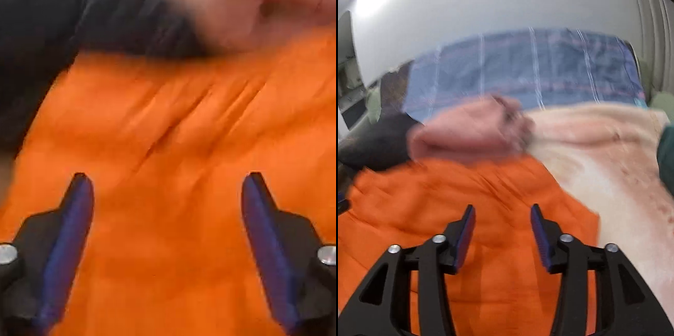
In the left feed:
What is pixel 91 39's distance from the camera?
208 mm

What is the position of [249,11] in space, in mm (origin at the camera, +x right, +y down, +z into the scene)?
(57, -106, 245)

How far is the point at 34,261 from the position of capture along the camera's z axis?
84mm

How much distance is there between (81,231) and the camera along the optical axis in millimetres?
104

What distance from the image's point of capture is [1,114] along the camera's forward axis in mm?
189

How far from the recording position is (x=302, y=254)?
8.7 centimetres

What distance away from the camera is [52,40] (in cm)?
19.5

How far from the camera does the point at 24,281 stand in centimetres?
7.8

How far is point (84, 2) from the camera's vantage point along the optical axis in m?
0.207

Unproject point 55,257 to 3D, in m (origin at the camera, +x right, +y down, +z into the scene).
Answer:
(-0.026, 0.022, 0.087)

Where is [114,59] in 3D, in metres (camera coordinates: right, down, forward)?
(-0.031, -0.062, 0.217)

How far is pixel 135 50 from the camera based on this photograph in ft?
0.732
